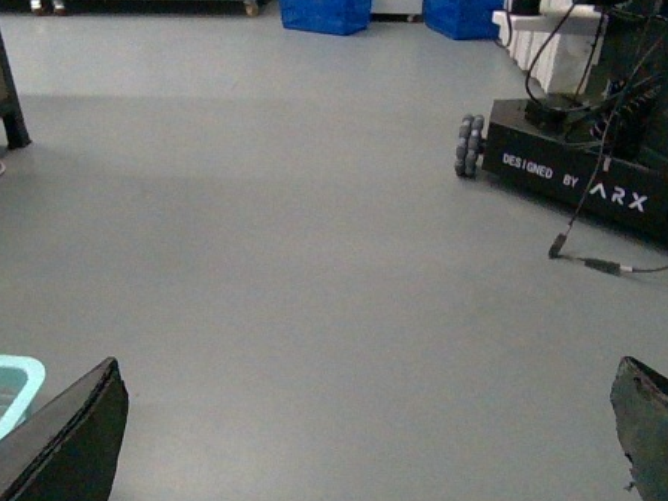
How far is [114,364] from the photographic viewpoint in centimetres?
10.3

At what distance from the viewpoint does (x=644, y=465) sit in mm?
93

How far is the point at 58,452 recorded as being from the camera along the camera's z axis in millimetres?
76

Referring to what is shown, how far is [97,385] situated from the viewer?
0.09 metres
